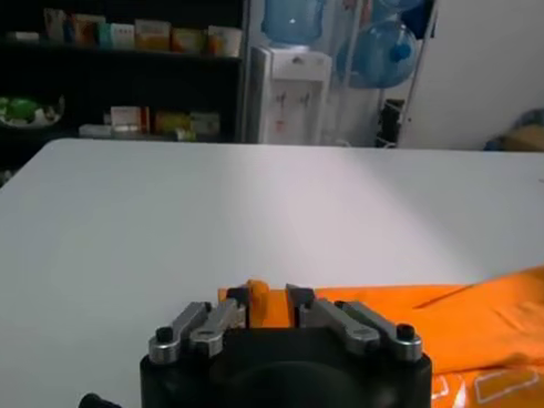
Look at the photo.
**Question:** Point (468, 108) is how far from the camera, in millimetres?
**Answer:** Roughly 2241 mm from the viewpoint.

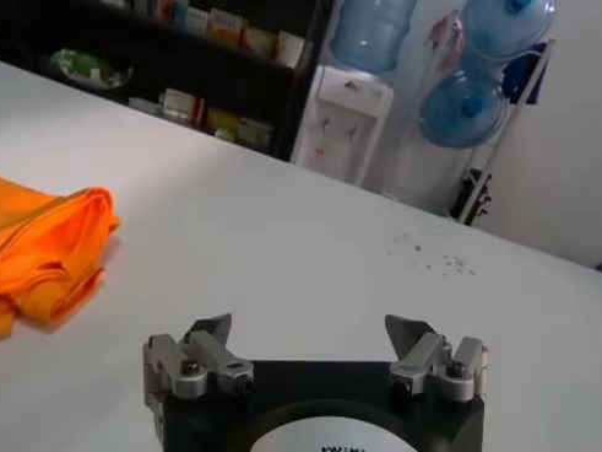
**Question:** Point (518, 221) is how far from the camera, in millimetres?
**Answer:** Roughly 1951 mm from the viewpoint.

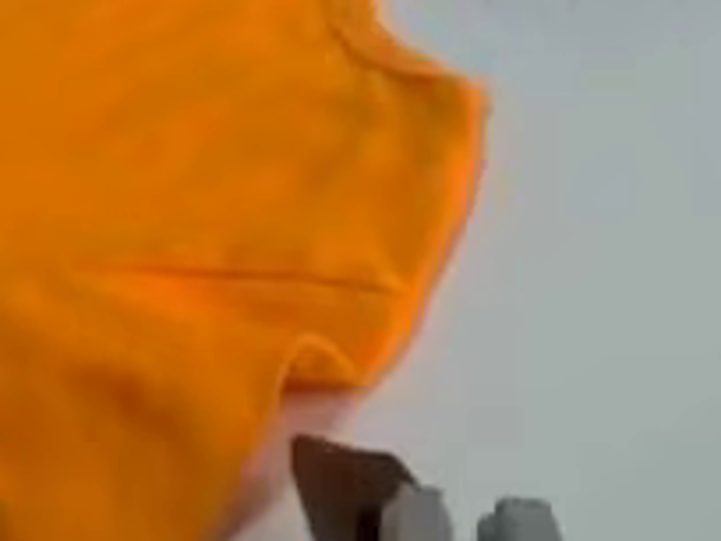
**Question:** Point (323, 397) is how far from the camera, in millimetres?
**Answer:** Roughly 264 mm from the viewpoint.

